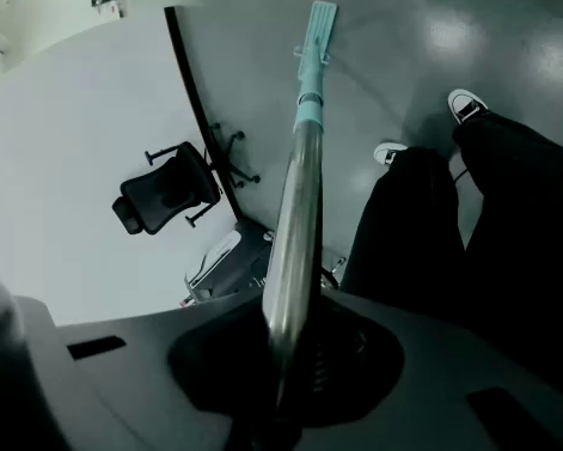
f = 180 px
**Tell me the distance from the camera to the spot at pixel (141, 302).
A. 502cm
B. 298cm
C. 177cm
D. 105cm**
C

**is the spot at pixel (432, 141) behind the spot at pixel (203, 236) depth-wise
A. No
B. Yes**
A

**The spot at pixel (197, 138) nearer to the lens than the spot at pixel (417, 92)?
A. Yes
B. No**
B

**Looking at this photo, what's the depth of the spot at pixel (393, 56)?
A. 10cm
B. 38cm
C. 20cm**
B

